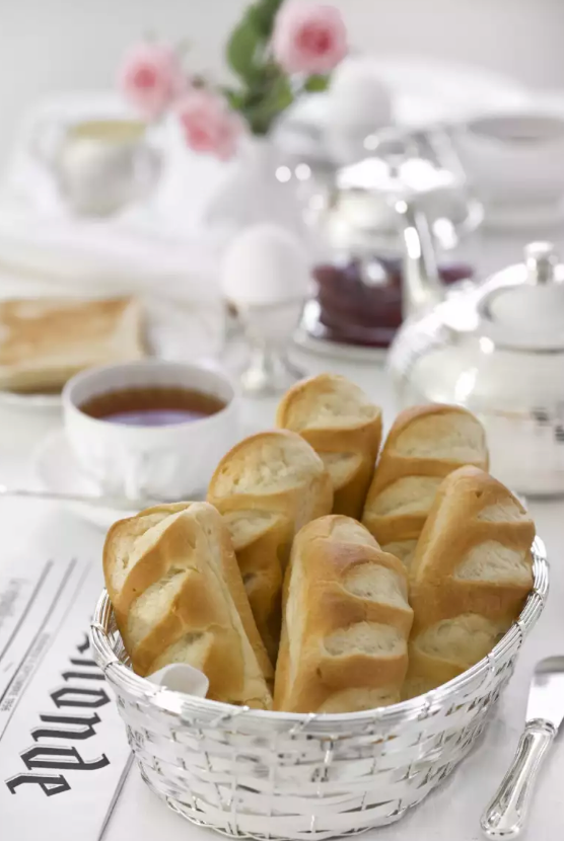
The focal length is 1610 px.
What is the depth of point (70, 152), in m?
1.28
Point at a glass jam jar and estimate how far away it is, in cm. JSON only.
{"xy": [379, 237], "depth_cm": 113.7}
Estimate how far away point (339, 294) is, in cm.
101.0
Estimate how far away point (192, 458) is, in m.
0.83
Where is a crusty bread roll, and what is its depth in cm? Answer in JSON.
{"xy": [269, 513], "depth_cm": 67.2}
